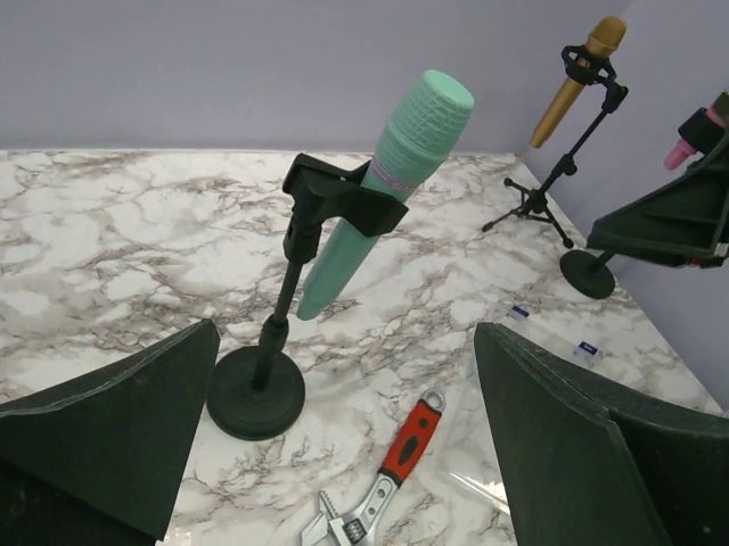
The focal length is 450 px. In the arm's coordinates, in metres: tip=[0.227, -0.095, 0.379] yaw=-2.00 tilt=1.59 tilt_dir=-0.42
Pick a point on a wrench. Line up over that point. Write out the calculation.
Wrench: at (353, 528)
Spot straight below the gripper: (237, 542)
Gap right in the picture ~ 0.108 m
Gap up in the picture ~ 0.018 m
Picture right, in the arm's axes = (cos(yaw), sin(yaw)) = (cos(-2.00), sin(-2.00)) = (-0.416, -0.909)
Picture up, in the arm's axes = (-sin(yaw), cos(yaw)) = (0.909, -0.416)
Move = gap right * picture right + gap up * picture up = 0.108 * (-0.416, -0.909) + 0.018 * (0.909, -0.416) = (-0.029, -0.106) m
Goal = tip + move = (0.227, -0.095) + (-0.029, -0.106) = (0.198, -0.201) m
Length of the move = sqrt((-0.029)**2 + (-0.106)**2) = 0.110 m
Lined up to begin with (within 0.02 m)? 0.110 >= 0.02, so no
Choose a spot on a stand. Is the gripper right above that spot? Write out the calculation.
Stand: at (256, 393)
Spot straight below the gripper: (237, 542)
Gap right in the picture ~ -0.008 m, after correcting for the viewing angle (in raw pixels, the point is right of the landing spot)
Gap up in the picture ~ 0.140 m
Picture right, in the arm's axes = (cos(yaw), sin(yaw)) = (cos(-2.00), sin(-2.00)) = (-0.416, -0.909)
Picture up, in the arm's axes = (-sin(yaw), cos(yaw)) = (0.909, -0.416)
Move = gap right * picture right + gap up * picture up = -0.008 * (-0.416, -0.909) + 0.140 * (0.909, -0.416) = (0.131, -0.051) m
Goal = tip + move = (0.227, -0.095) + (0.131, -0.051) = (0.358, -0.146) m
Length of the move = sqrt(0.131**2 + (-0.051)**2) = 0.141 m
Lined up (within 0.02 m)? 0.141 >= 0.02, so no
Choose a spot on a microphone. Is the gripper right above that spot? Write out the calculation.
Microphone: at (418, 137)
Spot straight below the gripper: (237, 542)
Gap right in the picture ~ 0.040 m
Gap up in the picture ~ 0.153 m
Picture right, in the arm's axes = (cos(yaw), sin(yaw)) = (cos(-2.00), sin(-2.00)) = (-0.416, -0.909)
Picture up, in the arm's axes = (-sin(yaw), cos(yaw)) = (0.909, -0.416)
Move = gap right * picture right + gap up * picture up = 0.040 * (-0.416, -0.909) + 0.153 * (0.909, -0.416) = (0.122, -0.100) m
Goal = tip + move = (0.227, -0.095) + (0.122, -0.100) = (0.349, -0.195) m
Length of the move = sqrt(0.122**2 + (-0.100)**2) = 0.158 m
Lined up (within 0.02 m)? 0.158 >= 0.02, so no
